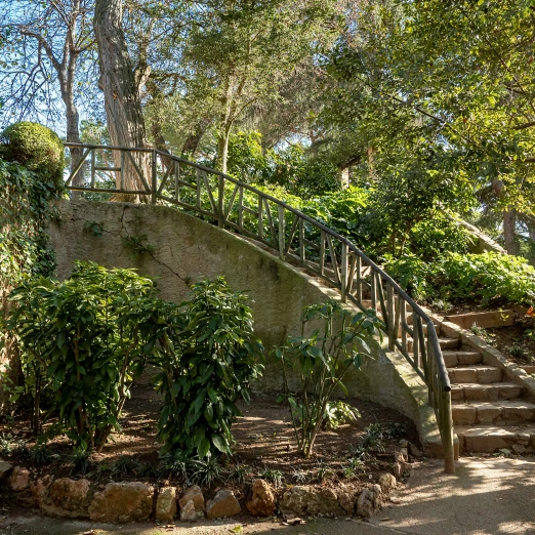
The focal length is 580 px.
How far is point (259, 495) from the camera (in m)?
4.254
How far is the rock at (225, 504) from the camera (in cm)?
423.8
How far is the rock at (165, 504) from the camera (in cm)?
424.2
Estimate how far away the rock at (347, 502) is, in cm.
428.5
